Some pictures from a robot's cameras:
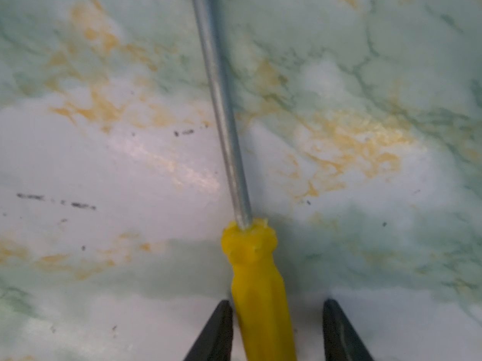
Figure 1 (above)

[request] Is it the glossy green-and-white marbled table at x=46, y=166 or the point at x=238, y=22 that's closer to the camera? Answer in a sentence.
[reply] From the camera's viewpoint, the closer of the glossy green-and-white marbled table at x=46, y=166 and the point at x=238, y=22 is the point at x=238, y=22.
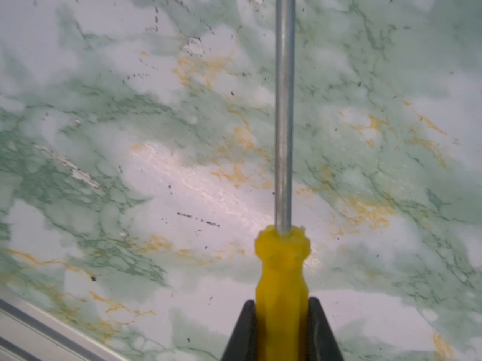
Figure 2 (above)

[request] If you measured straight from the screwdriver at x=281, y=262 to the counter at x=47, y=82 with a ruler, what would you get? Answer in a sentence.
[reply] The direct distance between the screwdriver at x=281, y=262 and the counter at x=47, y=82 works out to 0.170 m.
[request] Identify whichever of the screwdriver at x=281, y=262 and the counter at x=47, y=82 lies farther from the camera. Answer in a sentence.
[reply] Comparing the counter at x=47, y=82 and the screwdriver at x=281, y=262, the more distant object is the counter.
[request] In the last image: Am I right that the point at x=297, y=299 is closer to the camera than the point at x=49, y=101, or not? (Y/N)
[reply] Y
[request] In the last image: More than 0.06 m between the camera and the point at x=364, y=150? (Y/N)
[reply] Y
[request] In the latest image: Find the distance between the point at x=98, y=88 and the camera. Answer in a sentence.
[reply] The camera depth at the point at x=98, y=88 is 0.158 m.
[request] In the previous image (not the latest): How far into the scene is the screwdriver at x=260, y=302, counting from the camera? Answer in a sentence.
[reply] The screwdriver at x=260, y=302 sits 0.083 m from the camera.
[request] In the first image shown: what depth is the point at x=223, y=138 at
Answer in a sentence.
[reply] The camera is separated from the point at x=223, y=138 by 0.078 m.
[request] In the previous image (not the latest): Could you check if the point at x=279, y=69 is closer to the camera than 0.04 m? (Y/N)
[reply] N
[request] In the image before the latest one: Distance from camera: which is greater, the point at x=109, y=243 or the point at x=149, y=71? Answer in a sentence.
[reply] Depth comparison of the point at x=109, y=243 and the point at x=149, y=71: the farther is the point at x=109, y=243.
